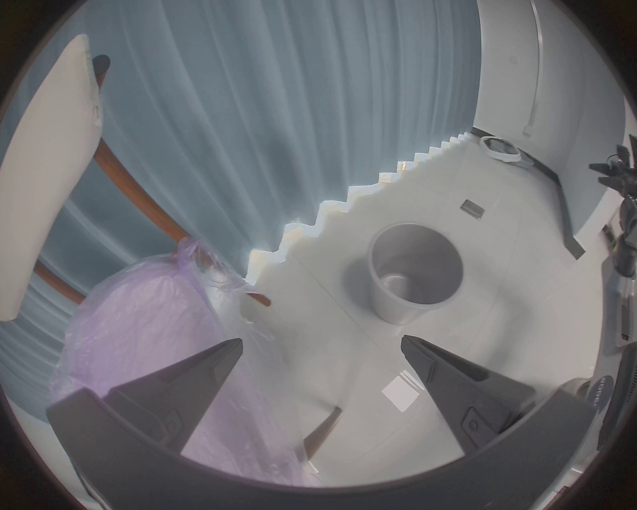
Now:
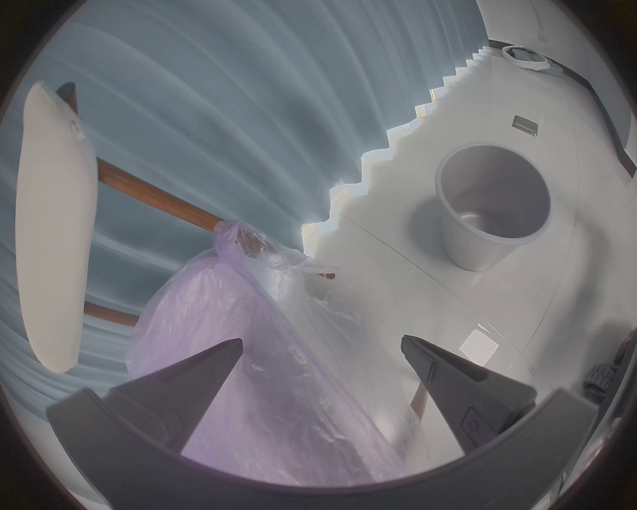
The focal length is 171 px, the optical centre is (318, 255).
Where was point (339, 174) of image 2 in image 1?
[297, 213]
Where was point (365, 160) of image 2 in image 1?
[323, 207]
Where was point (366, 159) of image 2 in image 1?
[324, 207]
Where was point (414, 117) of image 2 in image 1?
[377, 181]
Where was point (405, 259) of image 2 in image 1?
[335, 302]
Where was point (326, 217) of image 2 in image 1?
[276, 249]
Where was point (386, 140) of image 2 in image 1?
[346, 195]
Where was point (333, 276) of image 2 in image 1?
[269, 303]
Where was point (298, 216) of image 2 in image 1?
[250, 240]
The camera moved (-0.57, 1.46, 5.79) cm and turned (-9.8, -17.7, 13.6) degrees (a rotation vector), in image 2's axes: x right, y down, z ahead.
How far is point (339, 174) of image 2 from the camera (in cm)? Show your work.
Match in image 1: (297, 213)
Lens distortion: small
Without the rotation = (297, 213) rotated by (9.8, 17.7, -13.6) degrees = (337, 180)
Shift in y = 180 - 174 = 6 px, too small to triangulate
Estimated depth ≈ 60.8 cm
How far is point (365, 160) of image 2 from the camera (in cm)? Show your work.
Match in image 1: (323, 207)
Lens distortion: too large to triangulate
Estimated depth ≈ 67.7 cm
